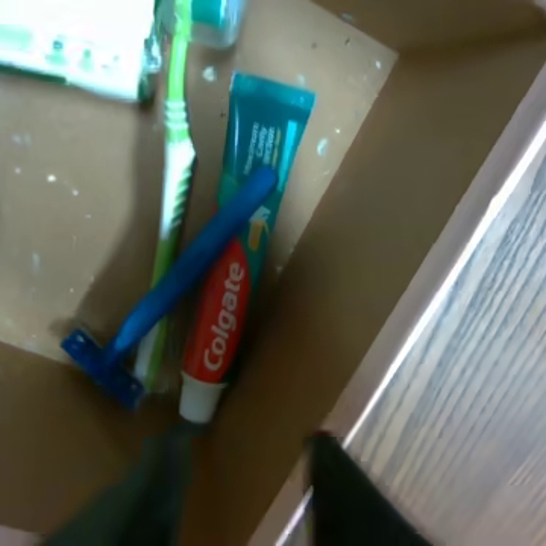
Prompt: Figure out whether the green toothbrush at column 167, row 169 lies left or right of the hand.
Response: Left

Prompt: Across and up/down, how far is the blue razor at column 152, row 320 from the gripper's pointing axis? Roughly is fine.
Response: 0.03 meters to the left / 0.03 meters down

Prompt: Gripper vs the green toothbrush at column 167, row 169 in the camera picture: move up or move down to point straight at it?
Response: Up

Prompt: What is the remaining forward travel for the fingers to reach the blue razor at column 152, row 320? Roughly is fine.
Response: 0.10 meters

